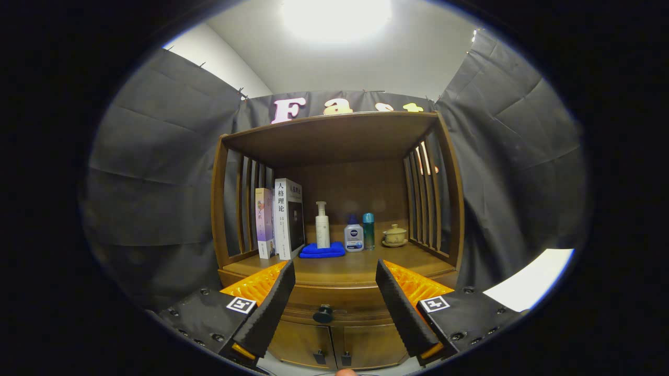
Of the countertop at (361,269) and the surface at (279,177), which has the smaller depth? Tell me briefly.
Answer:
It looks like the countertop at (361,269) is nearer.
Estimate depth: the dark round knob at (323,314). Tell me briefly.
Answer:
Around 25 cm.
Say how far the folded blue cloth at (323,250) is from the dark round knob at (323,314). Tell me briefly.
Answer:
About 23 cm apart.
